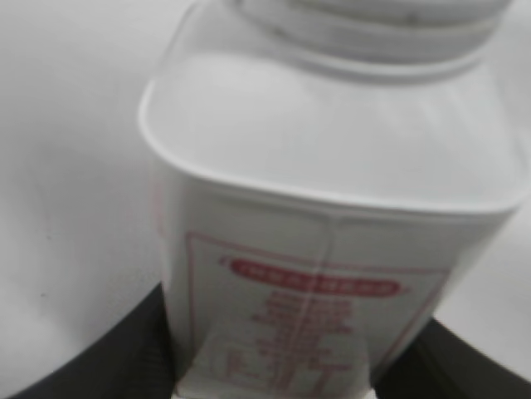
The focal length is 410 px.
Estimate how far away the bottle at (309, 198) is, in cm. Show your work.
Real span ≈ 16.1 cm
Endpoints: (156, 199), (523, 197)
Span in the image = sqrt((523 - 156)^2 + (199 - 197)^2) = 367 px
Depth = focal length * real span / span in the image = 410 * 16.1 / 367 = 18.0 cm
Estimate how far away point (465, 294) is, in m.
0.146
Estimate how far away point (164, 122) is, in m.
0.181
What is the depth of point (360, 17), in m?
0.225
